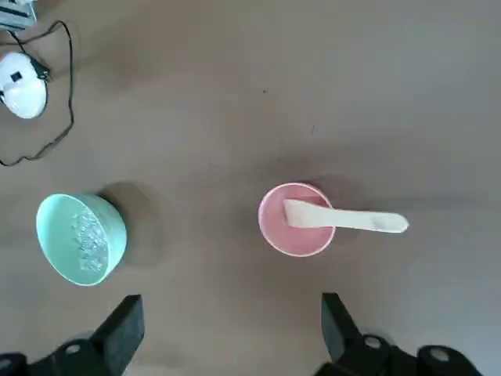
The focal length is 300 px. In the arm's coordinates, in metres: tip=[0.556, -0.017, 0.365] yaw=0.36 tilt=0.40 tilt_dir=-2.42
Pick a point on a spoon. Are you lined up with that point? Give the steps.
Spoon: at (303, 215)
Where the gripper would land: (331, 169)
Gap right in the picture ≈ -0.036 m
Gap up in the picture ≈ -0.071 m
Picture right, in the arm's axes = (cos(yaw), sin(yaw)) = (cos(0.36), sin(0.36)) = (0.936, 0.352)
Picture up, in the arm's axes = (-sin(yaw), cos(yaw)) = (-0.352, 0.936)
Move = gap right · picture right + gap up · picture up = -0.036 · (0.936, 0.352) + (-0.071) · (-0.352, 0.936) = (-0.009, -0.079) m
Target = tip + move = (0.556, -0.017) + (-0.009, -0.079) = (0.547, -0.096) m
Length of the move = √((-0.009)² + (-0.079)²) = 0.080 m
Lined up (within 0.02 m)? 0.080 ≥ 0.02, so no
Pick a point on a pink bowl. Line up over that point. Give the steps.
Pink bowl: at (294, 242)
Where the gripper would land: (331, 169)
Gap right in the picture ≈ -0.048 m
Gap up in the picture ≈ -0.118 m
Picture right, in the arm's axes = (cos(yaw), sin(yaw)) = (cos(0.36), sin(0.36)) = (0.936, 0.352)
Picture up, in the arm's axes = (-sin(yaw), cos(yaw)) = (-0.352, 0.936)
Move = gap right · picture right + gap up · picture up = -0.048 · (0.936, 0.352) + (-0.118) · (-0.352, 0.936) = (-0.003, -0.127) m
Target = tip + move = (0.556, -0.017) + (-0.003, -0.127) = (0.553, -0.144) m
Length of the move = √((-0.003)² + (-0.127)²) = 0.127 m
Lined up to begin with (within 0.02 m)? 0.127 ≥ 0.02, so no
